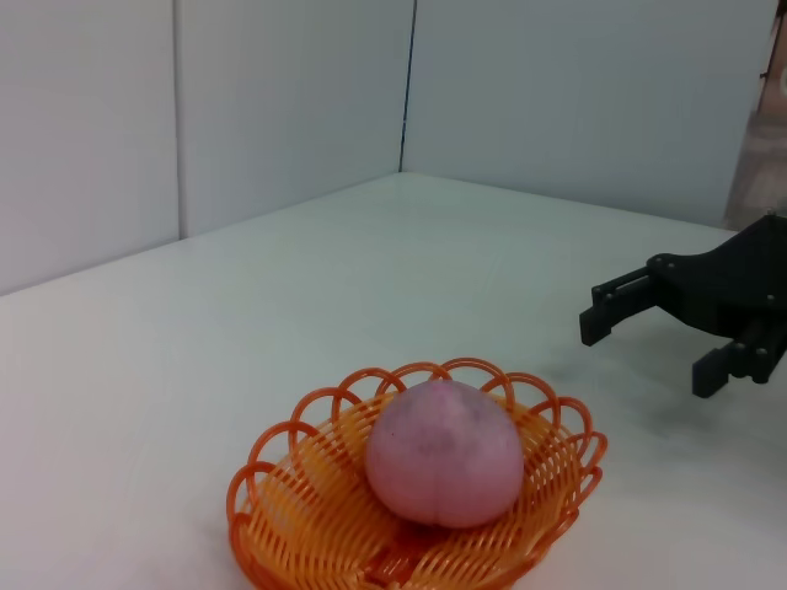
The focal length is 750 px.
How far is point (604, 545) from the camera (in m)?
0.298
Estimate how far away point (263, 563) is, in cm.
23.7
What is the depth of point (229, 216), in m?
0.636
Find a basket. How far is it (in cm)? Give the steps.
Location: (310, 527)
Endpoints: (237, 473), (600, 473)
Size in the image = 600 - 237 = 363 px
True size ~ 12.9 cm
Depth = focal length * true size / size in the image = 750 * 12.9 / 363 = 26.7 cm
